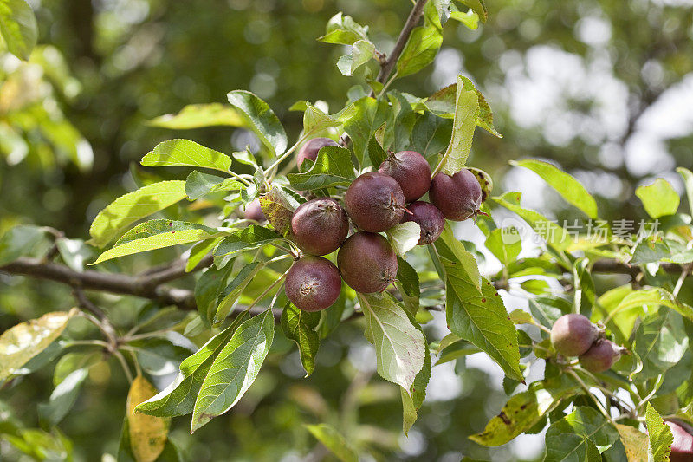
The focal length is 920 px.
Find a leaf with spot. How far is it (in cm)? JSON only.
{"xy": [481, 317], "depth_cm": 54.6}
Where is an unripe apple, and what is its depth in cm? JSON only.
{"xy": [374, 202], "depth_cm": 48.9}
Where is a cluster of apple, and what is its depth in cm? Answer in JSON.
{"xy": [367, 224], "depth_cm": 49.7}
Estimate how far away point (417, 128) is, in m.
0.566
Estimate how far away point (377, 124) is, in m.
0.550
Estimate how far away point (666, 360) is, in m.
0.602
